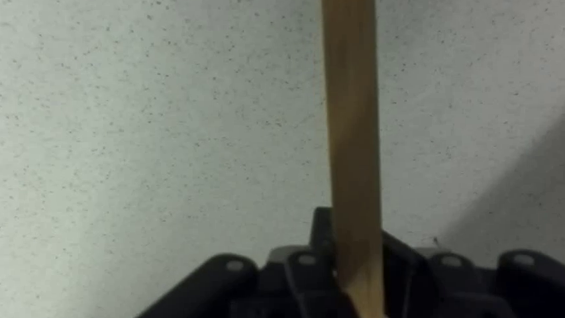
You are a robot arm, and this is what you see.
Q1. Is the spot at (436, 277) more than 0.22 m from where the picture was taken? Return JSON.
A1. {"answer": false}

